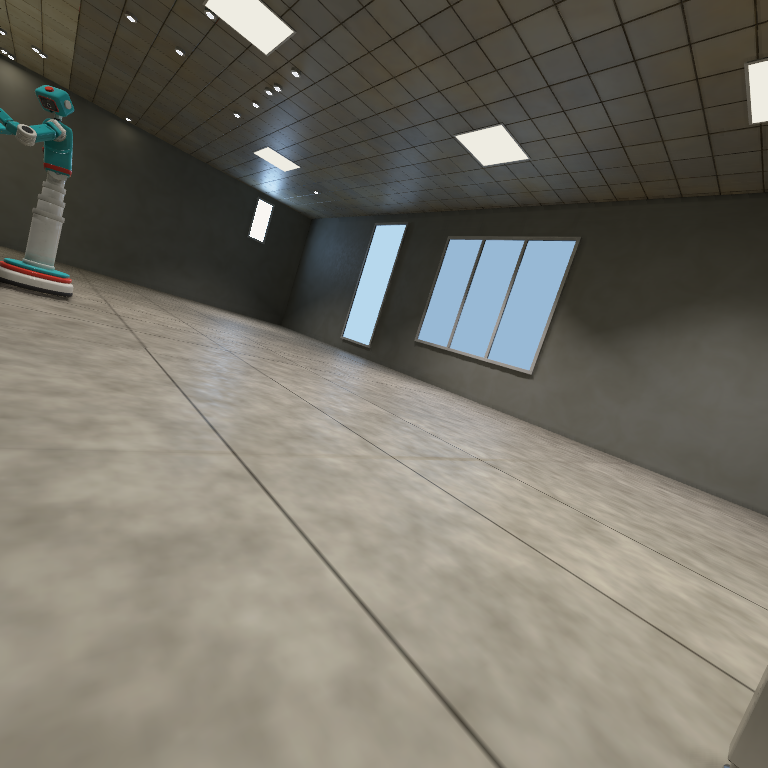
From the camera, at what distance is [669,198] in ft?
12.66

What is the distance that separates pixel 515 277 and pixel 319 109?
3.06 m

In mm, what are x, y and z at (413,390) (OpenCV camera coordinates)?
(314, 69, 4038)

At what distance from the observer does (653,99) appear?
2759 millimetres

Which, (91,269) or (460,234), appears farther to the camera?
(91,269)

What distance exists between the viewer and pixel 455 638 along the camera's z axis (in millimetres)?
582

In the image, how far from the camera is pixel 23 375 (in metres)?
1.07

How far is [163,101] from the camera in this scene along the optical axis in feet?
17.51

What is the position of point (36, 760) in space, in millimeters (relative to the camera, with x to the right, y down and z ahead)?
(-276, 299, 301)

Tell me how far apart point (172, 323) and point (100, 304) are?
1.664 ft

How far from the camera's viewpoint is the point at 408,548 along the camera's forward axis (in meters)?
0.80

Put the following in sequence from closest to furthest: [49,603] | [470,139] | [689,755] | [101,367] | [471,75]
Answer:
[49,603] < [689,755] < [101,367] < [471,75] < [470,139]

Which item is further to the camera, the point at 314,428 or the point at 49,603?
the point at 314,428

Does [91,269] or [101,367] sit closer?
[101,367]

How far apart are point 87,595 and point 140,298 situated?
199.09 inches

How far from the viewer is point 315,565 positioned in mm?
649

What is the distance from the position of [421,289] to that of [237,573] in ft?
19.46

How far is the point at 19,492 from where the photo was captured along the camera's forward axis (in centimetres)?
59.7

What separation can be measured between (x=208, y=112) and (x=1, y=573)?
651.9cm

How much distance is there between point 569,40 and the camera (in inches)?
98.90

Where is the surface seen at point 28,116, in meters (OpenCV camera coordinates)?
(-5.439, -4.093, 5.801)

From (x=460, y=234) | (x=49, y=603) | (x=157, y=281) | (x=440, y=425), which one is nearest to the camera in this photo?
(x=49, y=603)

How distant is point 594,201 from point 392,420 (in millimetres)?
4016
